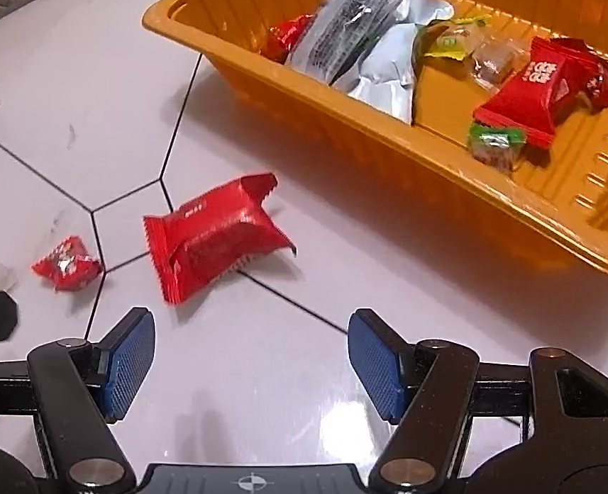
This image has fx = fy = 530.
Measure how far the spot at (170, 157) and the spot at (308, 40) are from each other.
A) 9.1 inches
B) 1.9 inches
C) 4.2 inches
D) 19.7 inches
C
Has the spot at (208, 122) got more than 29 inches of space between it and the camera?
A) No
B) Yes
A
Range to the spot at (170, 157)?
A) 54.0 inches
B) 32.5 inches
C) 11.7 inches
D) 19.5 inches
C
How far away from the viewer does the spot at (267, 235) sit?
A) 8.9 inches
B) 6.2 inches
A
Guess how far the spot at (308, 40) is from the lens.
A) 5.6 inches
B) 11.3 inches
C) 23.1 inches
B
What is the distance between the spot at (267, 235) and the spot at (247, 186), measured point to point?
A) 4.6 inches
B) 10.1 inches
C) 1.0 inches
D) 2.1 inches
C
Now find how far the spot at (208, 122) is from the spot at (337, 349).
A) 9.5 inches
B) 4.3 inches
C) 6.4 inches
C
